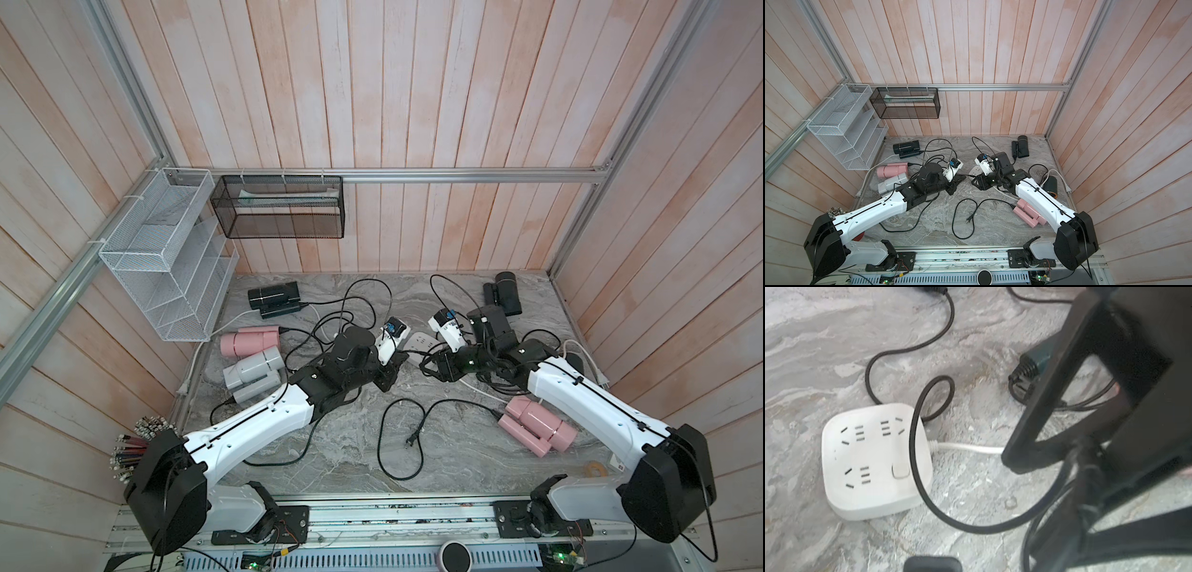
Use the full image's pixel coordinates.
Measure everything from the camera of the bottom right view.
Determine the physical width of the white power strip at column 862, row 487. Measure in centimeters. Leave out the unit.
7.7
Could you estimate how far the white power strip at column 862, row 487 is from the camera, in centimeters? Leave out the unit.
29.1
